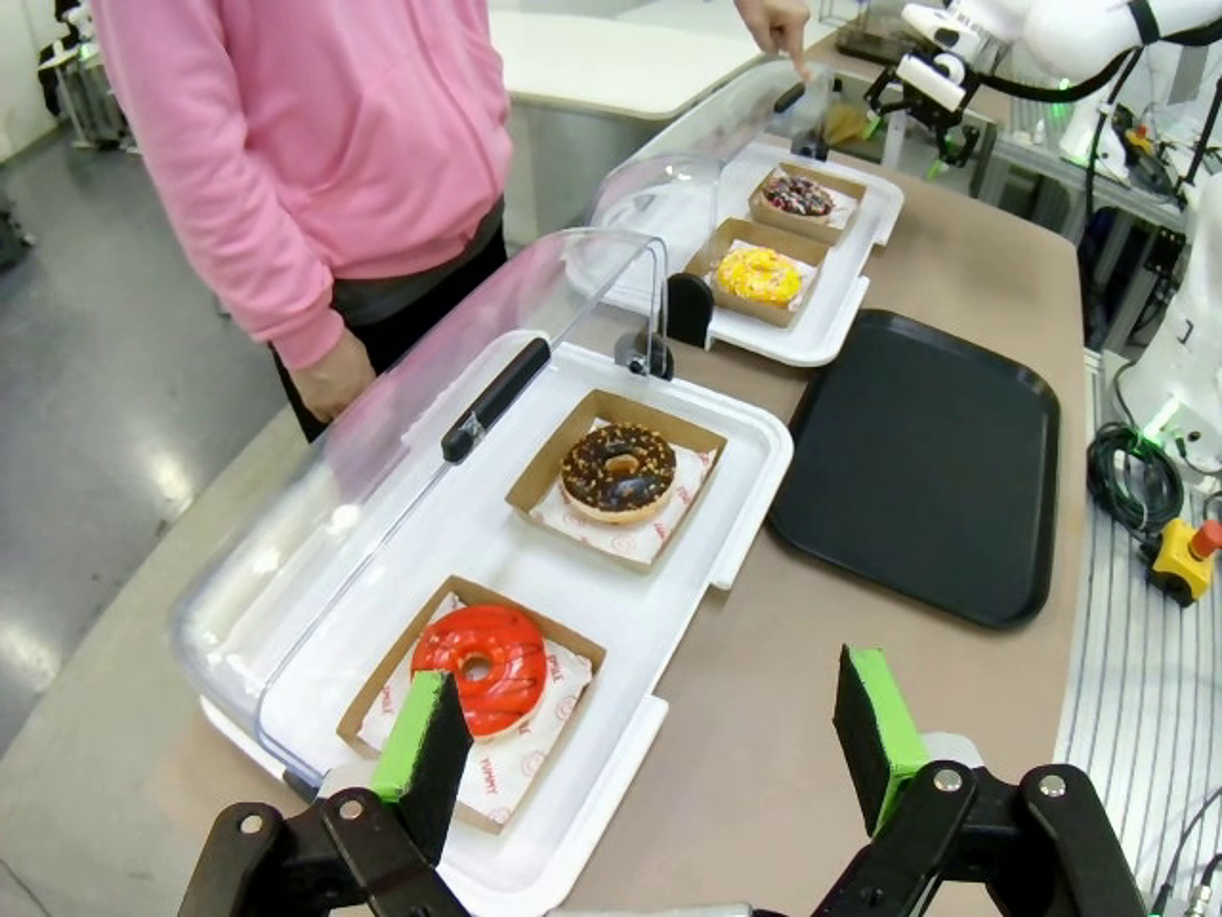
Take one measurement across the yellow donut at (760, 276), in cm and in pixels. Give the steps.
Physical span ≈ 8.9 cm
Edges: (721, 263), (800, 286)
Span in the image = √((800 − 721)² + (286 − 263)²) = 82 px
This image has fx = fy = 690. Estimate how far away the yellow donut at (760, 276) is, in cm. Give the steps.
Distance from the camera = focal length × physical span / span in the image = 690 × 8.9 / 82 = 74.9 cm
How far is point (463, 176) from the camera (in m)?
0.645
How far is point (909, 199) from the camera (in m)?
0.917
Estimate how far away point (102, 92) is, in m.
2.985
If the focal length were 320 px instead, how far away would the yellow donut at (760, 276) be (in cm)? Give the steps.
Distance from the camera = focal length × physical span / span in the image = 320 × 8.9 / 82 = 34.7 cm
